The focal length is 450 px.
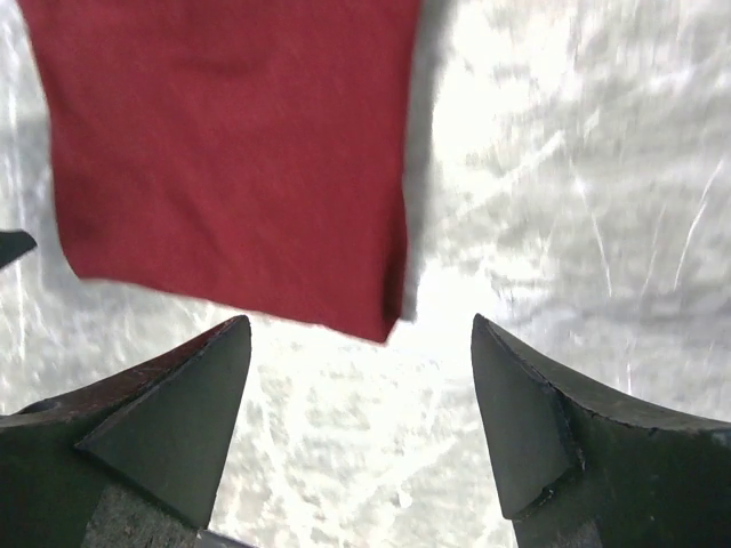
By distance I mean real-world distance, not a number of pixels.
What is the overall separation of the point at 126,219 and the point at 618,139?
27.6cm

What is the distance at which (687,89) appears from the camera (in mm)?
162

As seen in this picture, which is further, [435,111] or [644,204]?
[435,111]

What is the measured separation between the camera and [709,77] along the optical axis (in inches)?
6.24

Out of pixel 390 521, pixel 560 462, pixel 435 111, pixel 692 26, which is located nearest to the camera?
pixel 560 462

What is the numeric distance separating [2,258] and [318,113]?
10.21 inches

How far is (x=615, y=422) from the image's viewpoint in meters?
0.063

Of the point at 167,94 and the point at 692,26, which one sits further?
the point at 167,94

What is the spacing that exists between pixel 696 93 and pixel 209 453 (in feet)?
0.654

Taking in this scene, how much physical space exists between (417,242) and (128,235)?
189mm

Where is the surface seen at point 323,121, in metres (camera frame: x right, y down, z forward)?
(-0.023, -0.069, 0.205)

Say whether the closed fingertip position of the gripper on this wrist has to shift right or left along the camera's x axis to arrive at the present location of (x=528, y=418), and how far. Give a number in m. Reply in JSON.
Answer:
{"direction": "right", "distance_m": 0.037}

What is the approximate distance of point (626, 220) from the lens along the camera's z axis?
0.179 meters

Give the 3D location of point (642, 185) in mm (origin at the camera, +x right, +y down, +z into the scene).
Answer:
(105, -34, 174)

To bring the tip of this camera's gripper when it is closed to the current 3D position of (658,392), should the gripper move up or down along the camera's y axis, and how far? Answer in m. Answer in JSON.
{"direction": "down", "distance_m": 0.032}

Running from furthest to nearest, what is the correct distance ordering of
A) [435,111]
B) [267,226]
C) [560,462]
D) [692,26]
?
[267,226] → [435,111] → [692,26] → [560,462]

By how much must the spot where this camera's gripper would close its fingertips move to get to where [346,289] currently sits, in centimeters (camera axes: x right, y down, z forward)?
(-0.8, -1.0, 7.0)

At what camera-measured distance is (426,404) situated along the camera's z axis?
0.773ft

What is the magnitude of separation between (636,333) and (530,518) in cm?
12.5

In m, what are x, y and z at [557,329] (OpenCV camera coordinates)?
(0.082, 0.026, 0.199)

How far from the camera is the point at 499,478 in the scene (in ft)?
0.375

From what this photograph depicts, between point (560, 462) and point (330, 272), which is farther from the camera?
point (330, 272)

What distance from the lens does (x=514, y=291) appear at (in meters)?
0.204

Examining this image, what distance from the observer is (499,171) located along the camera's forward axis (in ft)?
0.643

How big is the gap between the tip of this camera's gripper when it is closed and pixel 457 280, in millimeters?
81

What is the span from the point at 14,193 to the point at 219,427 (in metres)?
0.362

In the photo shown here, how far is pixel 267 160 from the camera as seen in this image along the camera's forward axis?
22.7cm
